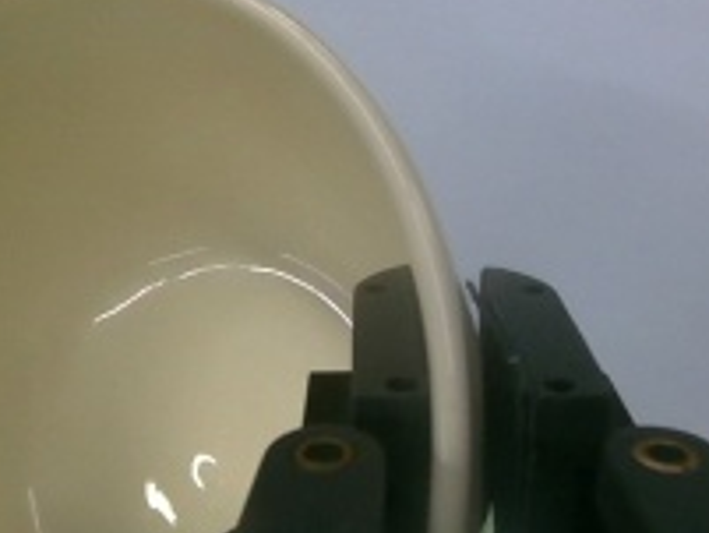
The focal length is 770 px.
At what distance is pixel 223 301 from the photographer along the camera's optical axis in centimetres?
14.6

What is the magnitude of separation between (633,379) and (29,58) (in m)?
0.179

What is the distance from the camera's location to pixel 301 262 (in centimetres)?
13.6

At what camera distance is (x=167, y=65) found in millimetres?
119

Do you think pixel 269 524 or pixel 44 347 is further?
pixel 44 347

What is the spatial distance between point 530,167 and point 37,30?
0.621 ft

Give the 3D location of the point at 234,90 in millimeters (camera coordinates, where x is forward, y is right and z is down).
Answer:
(114, -18, -26)

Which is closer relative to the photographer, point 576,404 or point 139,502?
point 576,404

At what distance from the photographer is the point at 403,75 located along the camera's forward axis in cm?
31.8

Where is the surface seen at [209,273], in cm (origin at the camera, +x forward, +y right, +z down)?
(15.0, -2.8, 0.1)

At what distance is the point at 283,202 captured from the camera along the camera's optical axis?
0.128 metres

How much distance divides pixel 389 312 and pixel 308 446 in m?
0.022

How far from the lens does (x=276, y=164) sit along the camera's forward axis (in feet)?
0.402

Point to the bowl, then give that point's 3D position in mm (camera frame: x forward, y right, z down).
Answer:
(37, 375), at (164, -67, 23)

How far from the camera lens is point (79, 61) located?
0.415 feet

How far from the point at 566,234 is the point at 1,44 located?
0.184 metres

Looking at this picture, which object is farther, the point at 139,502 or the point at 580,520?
the point at 139,502

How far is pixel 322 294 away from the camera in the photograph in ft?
0.445
